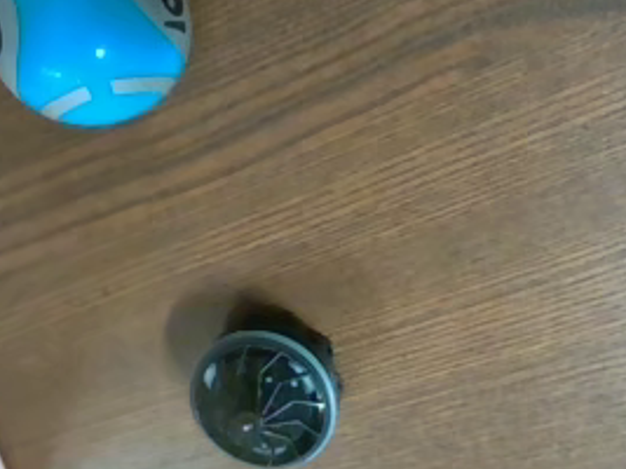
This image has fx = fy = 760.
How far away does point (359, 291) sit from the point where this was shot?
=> ~27.0 centimetres.
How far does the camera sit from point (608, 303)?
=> ~25.4 centimetres.
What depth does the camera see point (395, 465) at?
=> ~28.7 centimetres.
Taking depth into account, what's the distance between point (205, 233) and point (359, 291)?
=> ~5.9 centimetres.
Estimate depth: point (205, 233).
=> ~27.5 centimetres.
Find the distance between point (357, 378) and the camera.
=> ~28.0 centimetres.
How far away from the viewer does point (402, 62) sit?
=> ~24.4 centimetres.
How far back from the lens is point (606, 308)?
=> ~25.4 centimetres.
